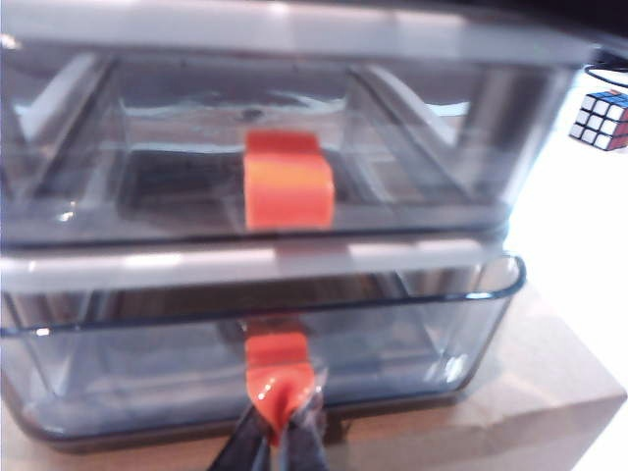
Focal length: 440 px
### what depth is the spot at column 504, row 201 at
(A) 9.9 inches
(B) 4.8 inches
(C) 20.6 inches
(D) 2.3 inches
B

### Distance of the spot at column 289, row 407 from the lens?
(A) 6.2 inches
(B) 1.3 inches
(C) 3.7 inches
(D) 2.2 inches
C

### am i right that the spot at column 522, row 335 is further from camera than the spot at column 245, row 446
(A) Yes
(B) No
A

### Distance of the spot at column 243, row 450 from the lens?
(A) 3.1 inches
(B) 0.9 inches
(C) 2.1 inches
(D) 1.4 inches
A

